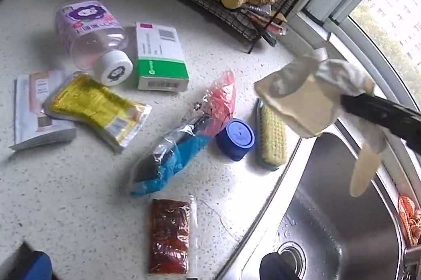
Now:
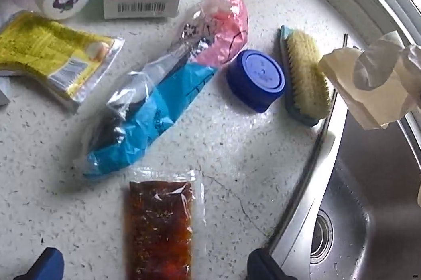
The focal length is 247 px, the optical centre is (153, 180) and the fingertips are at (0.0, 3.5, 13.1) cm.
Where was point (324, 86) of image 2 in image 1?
[283, 142]
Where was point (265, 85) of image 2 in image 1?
[240, 143]
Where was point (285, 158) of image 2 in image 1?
[252, 191]
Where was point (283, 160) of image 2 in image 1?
[251, 192]
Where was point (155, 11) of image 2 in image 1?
[172, 87]
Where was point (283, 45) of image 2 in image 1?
[259, 111]
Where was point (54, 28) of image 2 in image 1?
[105, 92]
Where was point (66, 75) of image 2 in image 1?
[115, 128]
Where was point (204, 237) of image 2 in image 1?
[196, 237]
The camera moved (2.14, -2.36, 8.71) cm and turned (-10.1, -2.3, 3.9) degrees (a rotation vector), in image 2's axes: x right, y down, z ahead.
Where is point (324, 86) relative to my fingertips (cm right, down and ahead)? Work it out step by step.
In image 1: (283, 142)
Lens distortion: too large to triangulate
Depth by eye ~ 15.3 cm
Right of the camera ~ 13.8 cm
Down from the camera ~ -7.6 cm
Offset = (right, down, depth) - fingertips = (13.8, -7.6, 15.3) - (0.0, 3.5, 13.1) = (13.8, -11.1, 2.2) cm
If I closed now, would that point be between the fingertips? no
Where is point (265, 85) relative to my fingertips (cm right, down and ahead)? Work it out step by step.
In image 1: (240, 143)
Lens distortion: too large to triangulate
Depth by eye ~ 14.8 cm
Right of the camera ~ 7.7 cm
Down from the camera ~ -6.6 cm
Offset = (right, down, depth) - fingertips = (7.7, -6.6, 14.8) - (0.0, 3.5, 13.1) = (7.7, -10.1, 1.7) cm
If I closed now, would that point be between the fingertips? no
